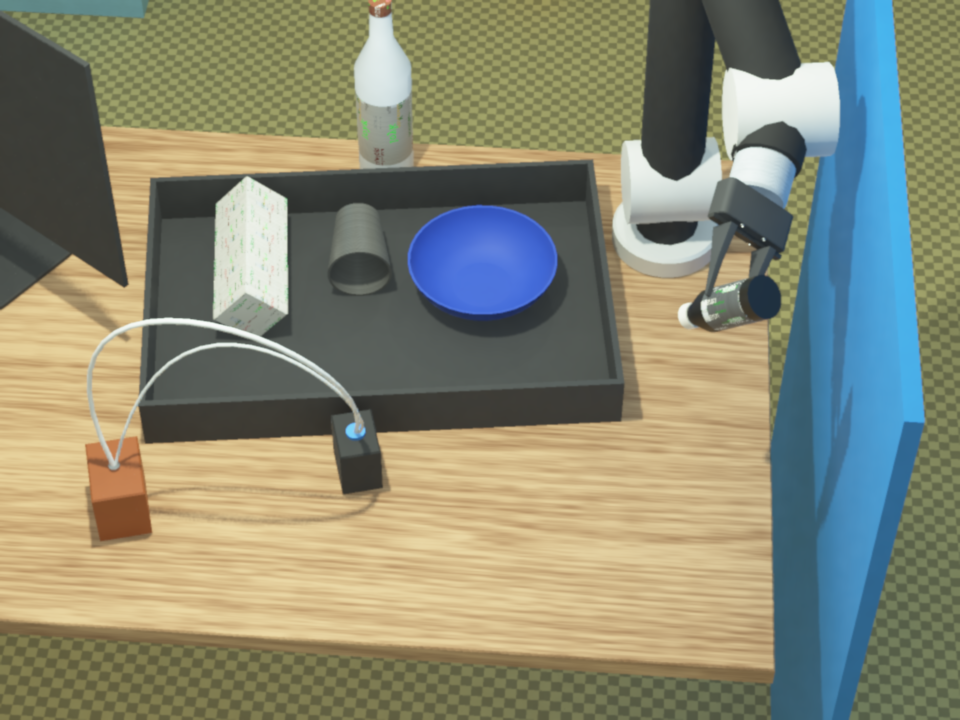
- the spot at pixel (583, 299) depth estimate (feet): 9.3
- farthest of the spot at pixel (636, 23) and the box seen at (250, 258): spot at pixel (636, 23)
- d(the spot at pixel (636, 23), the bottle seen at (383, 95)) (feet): 5.0
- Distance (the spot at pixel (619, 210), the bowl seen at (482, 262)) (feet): 0.7
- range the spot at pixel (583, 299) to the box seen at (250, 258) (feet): 1.5
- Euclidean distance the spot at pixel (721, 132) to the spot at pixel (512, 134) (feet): 1.3
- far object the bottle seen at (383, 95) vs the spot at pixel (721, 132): spot at pixel (721, 132)
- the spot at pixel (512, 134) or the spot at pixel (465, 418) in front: spot at pixel (465, 418)
